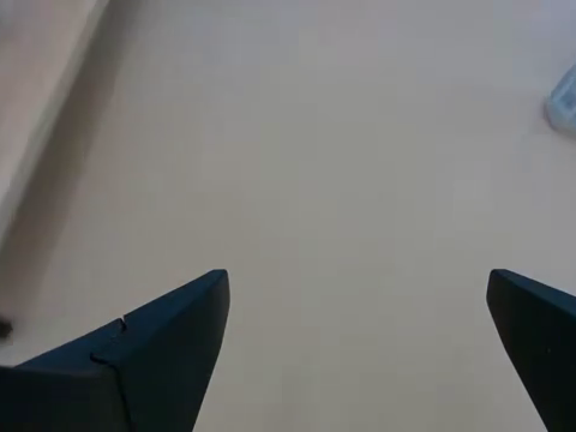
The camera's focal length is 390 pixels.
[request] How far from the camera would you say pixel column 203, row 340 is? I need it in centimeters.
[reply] 9.1 centimeters
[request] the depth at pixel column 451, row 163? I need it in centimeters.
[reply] 29.8 centimeters
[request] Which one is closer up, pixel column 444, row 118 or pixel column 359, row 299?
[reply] pixel column 359, row 299
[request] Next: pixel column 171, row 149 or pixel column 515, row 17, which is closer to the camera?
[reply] pixel column 171, row 149
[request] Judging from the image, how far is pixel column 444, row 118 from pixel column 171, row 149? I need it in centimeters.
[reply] 22.2 centimeters
